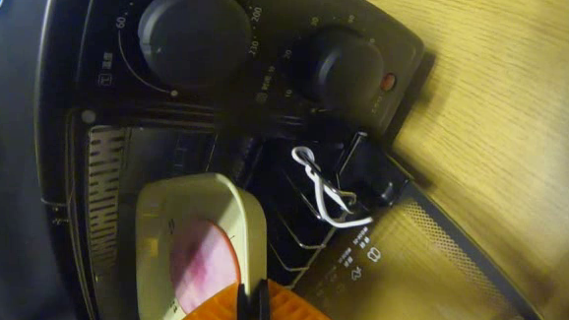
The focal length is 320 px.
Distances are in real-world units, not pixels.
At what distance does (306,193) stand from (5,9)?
51.0 cm

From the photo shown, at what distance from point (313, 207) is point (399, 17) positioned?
15.0 cm

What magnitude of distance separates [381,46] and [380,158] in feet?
0.208

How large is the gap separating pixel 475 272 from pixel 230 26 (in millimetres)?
148

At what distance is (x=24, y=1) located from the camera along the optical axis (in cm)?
28.6

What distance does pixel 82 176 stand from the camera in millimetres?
107

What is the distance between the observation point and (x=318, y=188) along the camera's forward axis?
15.1 cm

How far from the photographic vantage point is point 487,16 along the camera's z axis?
0.130 meters

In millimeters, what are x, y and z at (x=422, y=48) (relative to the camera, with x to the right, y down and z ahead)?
(78, -68, 153)

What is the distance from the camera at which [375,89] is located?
0.131 metres

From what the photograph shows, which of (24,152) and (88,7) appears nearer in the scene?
(88,7)

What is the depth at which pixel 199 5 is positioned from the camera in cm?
7.7

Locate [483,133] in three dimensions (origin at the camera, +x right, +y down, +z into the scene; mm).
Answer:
(106, -15, 143)

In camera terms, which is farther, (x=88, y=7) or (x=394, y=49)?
(x=394, y=49)

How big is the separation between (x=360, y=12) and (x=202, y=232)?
14.6cm

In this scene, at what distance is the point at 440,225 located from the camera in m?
0.131

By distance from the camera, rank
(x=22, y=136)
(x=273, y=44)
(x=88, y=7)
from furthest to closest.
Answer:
1. (x=22, y=136)
2. (x=273, y=44)
3. (x=88, y=7)

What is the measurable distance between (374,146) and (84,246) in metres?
0.162

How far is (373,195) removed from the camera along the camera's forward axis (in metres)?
0.157

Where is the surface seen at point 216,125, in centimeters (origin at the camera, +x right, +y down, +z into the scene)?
(-2.7, -1.5, 12.0)

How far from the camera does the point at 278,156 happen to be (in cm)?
18.0

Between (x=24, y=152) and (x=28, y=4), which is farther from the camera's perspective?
(x=24, y=152)

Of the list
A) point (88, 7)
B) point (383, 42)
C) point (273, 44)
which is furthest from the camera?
point (383, 42)
